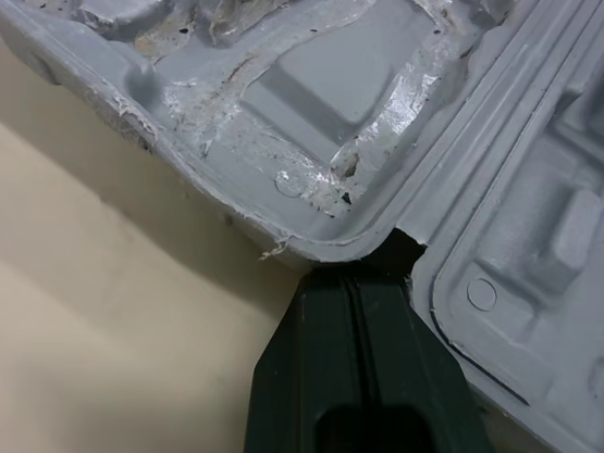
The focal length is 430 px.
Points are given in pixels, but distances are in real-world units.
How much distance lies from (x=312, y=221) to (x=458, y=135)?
3.8 centimetres

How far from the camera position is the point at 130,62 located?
0.09 metres

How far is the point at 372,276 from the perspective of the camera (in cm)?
7.8

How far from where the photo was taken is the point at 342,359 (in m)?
0.06

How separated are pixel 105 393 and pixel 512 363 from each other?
0.08m

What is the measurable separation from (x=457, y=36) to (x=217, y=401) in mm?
119

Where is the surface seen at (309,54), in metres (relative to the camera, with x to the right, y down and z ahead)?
(0.002, -0.043, 0.108)

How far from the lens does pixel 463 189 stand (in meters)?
0.09

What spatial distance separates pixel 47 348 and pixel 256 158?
6.1cm

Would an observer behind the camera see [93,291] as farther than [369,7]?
No

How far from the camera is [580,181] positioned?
0.379 feet

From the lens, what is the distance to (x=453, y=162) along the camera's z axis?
9.4 cm

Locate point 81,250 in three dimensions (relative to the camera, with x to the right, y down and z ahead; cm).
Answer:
(-5.2, 0.6, 10.0)

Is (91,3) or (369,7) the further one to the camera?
(369,7)

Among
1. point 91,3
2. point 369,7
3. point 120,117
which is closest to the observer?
point 120,117

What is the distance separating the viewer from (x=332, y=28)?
114 millimetres

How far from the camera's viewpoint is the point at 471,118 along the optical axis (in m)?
0.10

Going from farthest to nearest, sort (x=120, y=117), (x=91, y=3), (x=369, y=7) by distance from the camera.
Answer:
1. (x=369, y=7)
2. (x=91, y=3)
3. (x=120, y=117)

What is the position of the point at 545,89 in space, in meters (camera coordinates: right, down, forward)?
(0.063, -0.035, 0.111)

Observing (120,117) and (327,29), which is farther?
(327,29)

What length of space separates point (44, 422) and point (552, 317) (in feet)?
0.37

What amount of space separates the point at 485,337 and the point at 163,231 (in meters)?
0.07

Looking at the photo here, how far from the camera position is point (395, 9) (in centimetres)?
12.6
